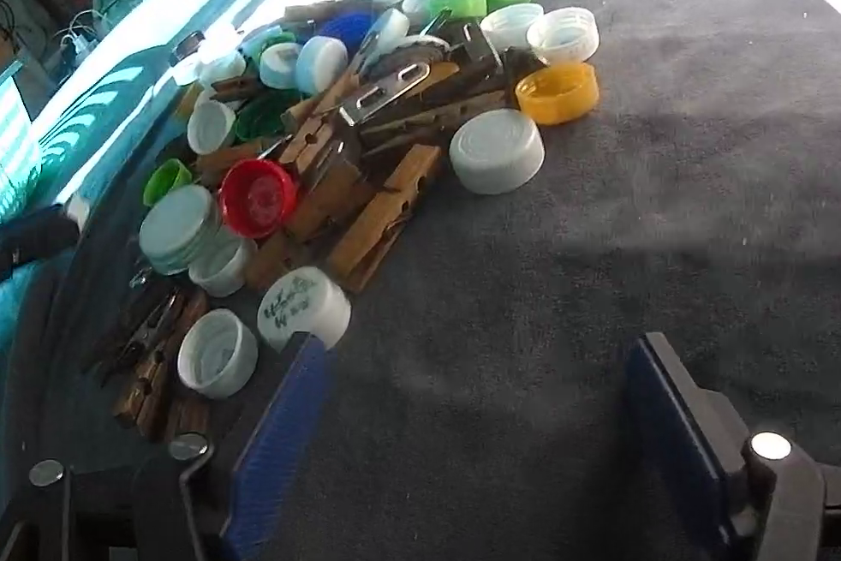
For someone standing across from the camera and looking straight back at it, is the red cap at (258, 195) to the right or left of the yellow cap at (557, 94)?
right
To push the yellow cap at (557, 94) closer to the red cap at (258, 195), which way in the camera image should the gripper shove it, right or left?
left
